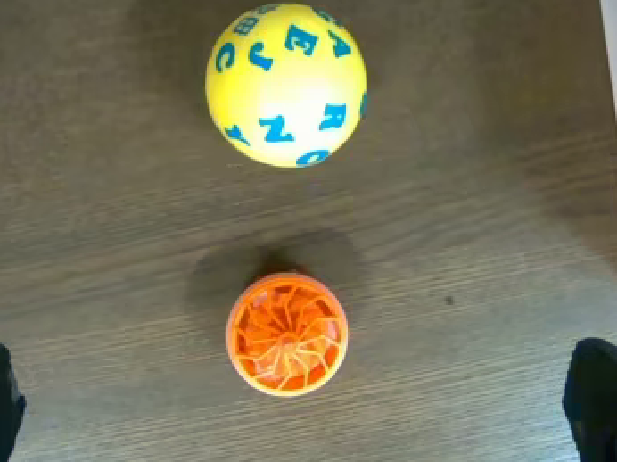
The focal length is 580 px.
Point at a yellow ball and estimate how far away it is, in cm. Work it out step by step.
Position in the image: (286, 75)
Edge pixels: (286, 4), (286, 166)
Apparent size = 166 - 4 = 162 px
Actual size: about 6.2 cm
Distance from the camera = focal length * actual size / apparent size = 580 * 6.2 / 162 = 22.2 cm
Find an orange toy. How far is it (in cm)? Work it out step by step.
Position in the image: (286, 334)
Edge pixels: (287, 273), (287, 395)
Apparent size = 395 - 273 = 122 px
Actual size: about 5.1 cm
Distance from the camera = focal length * actual size / apparent size = 580 * 5.1 / 122 = 24.2 cm
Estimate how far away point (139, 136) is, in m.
0.271
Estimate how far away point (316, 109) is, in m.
0.215
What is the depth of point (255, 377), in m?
0.243
